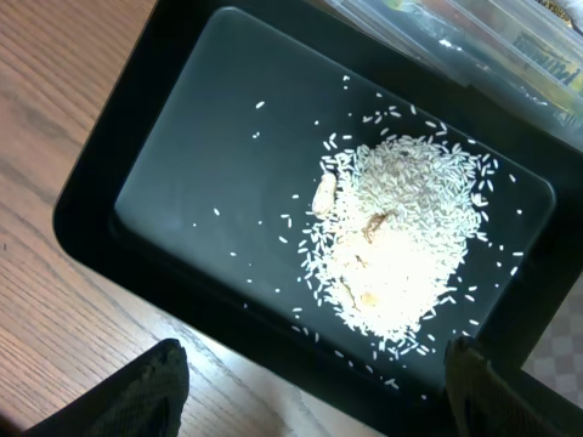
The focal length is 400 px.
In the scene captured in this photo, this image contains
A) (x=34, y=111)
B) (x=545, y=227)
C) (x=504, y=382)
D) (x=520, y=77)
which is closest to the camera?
(x=504, y=382)

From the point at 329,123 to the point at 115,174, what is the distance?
13.8 cm

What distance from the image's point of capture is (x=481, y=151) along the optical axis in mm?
238

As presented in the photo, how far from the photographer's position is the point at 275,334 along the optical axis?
0.838 ft

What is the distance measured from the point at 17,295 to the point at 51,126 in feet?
0.388

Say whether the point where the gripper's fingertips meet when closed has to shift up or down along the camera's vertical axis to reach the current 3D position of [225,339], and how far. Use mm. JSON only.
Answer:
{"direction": "down", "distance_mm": 34}

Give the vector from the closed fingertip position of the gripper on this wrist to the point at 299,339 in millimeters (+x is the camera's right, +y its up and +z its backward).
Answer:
(1, -45, -162)

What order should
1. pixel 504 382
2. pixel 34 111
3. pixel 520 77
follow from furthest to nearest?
pixel 34 111, pixel 520 77, pixel 504 382

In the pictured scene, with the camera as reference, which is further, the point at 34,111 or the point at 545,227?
the point at 34,111

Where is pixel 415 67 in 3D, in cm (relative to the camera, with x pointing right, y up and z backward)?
(6.8, 8.3, -21.2)

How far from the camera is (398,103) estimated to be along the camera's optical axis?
9.53 inches

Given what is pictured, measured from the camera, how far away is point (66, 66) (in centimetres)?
26.6

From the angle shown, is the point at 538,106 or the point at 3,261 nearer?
the point at 538,106

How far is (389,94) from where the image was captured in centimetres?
24.2

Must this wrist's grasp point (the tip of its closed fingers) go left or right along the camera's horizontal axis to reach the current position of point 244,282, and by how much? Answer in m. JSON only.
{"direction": "left", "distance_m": 0.034}

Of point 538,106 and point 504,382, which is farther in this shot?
point 538,106

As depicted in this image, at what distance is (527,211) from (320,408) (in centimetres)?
18.5

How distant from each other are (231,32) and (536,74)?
17.9 centimetres

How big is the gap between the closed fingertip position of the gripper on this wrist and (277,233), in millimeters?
162

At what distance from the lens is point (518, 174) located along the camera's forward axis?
0.778ft

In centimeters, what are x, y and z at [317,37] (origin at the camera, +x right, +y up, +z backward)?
(1.6, 10.8, -23.3)

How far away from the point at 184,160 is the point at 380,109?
0.130 metres

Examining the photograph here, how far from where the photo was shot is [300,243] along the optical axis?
25.4 cm

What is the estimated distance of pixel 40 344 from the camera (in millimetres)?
280

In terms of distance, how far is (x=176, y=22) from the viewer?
233 mm

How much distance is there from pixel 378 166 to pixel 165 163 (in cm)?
13.7

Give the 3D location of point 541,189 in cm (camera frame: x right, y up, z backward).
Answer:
(15.6, 1.8, -23.6)
